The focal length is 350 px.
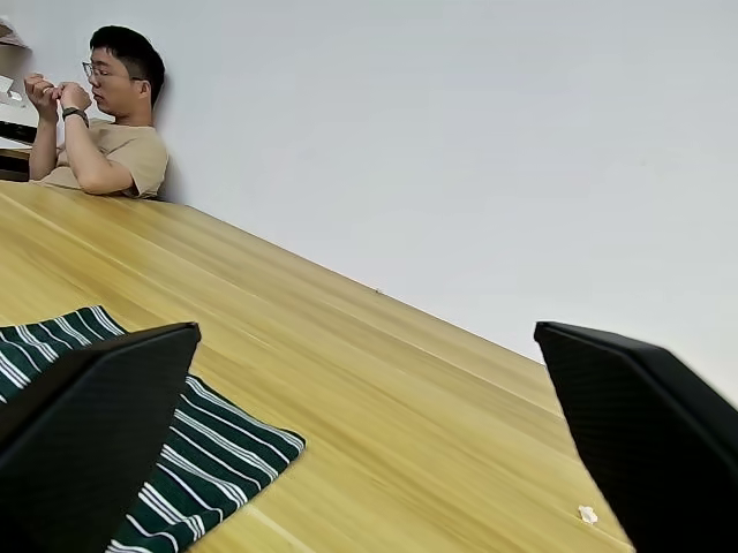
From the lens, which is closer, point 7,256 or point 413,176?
point 7,256

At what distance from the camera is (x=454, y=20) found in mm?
724

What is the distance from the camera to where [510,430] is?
0.446 metres

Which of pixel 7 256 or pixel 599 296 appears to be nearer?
pixel 7 256

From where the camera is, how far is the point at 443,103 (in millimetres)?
754

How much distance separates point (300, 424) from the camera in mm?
337

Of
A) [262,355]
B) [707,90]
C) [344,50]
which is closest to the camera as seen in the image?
[262,355]

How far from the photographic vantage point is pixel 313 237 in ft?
3.018

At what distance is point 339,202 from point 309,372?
0.558 meters

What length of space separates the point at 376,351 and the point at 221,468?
30.3 cm

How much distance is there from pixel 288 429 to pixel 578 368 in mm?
298

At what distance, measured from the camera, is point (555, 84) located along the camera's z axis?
67.2cm

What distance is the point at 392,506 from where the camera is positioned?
28.2 cm

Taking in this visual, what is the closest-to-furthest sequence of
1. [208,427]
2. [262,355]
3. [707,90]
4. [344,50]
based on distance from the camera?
[208,427], [262,355], [707,90], [344,50]

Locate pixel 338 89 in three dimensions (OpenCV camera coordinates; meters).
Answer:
(-0.076, -0.497, 0.835)

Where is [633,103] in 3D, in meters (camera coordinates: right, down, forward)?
(0.477, -0.353, 0.630)

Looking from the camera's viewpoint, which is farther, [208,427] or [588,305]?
[588,305]

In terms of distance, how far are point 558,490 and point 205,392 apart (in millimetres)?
370

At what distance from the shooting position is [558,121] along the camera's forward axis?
26.69 inches

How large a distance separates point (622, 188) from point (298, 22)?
0.816 meters

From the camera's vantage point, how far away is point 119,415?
0.064 m

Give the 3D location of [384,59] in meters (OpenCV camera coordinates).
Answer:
(0.032, -0.535, 0.786)

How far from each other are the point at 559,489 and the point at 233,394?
0.350 meters
